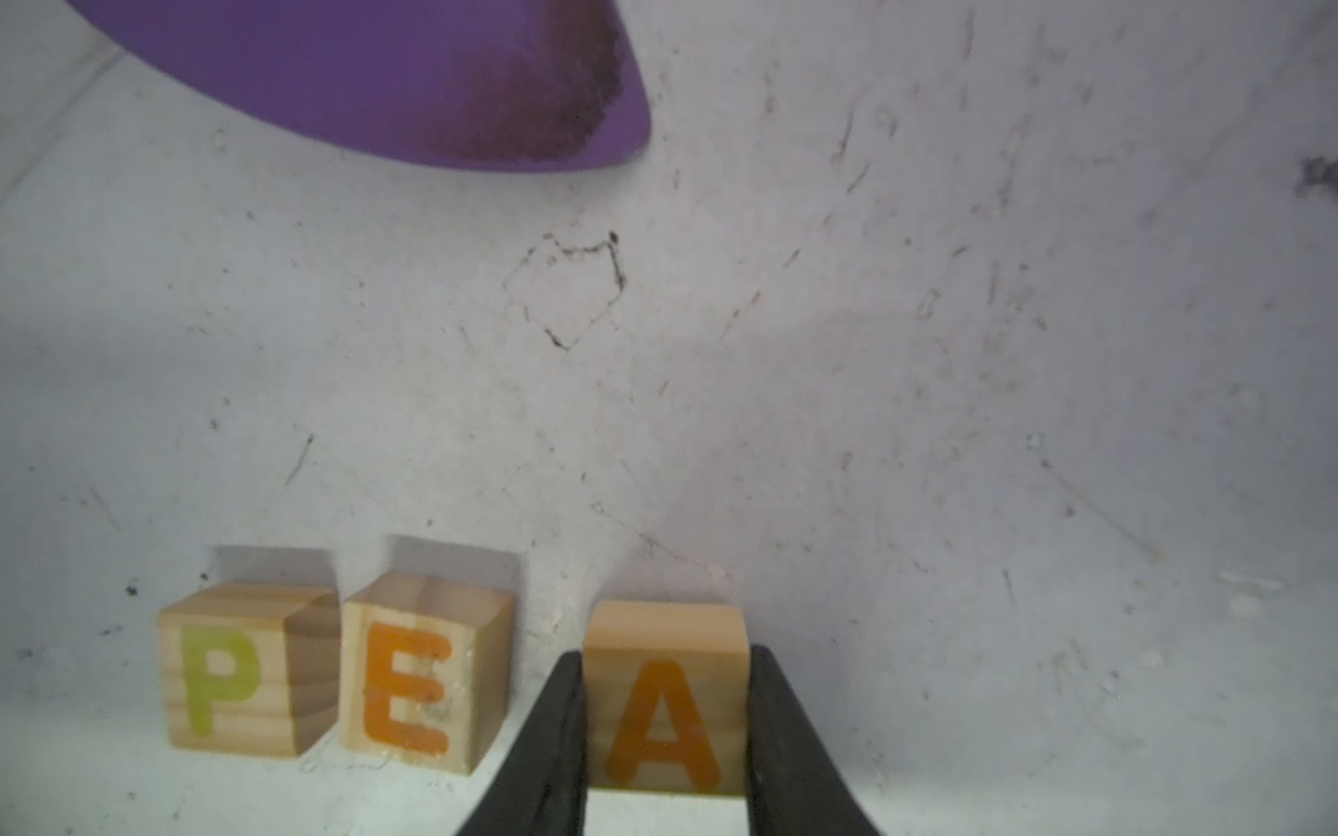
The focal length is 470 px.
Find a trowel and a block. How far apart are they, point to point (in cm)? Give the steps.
Trowel: pixel (406, 81), depth ≈ 8.0 cm
Block: pixel (662, 723), depth ≈ 8.3 cm
Offset across the image ≈ 11.3 cm
Depth offset = 8.3 − 8.0 = 0.3 cm
Straight-line distance = √(offset across the image² + depth offset²) = √(11.3² + 0.3²) = 11.3 cm
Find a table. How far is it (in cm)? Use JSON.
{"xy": [942, 433], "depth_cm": 9.2}
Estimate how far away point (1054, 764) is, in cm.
9.5
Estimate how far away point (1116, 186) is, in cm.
8.5
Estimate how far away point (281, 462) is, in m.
0.109
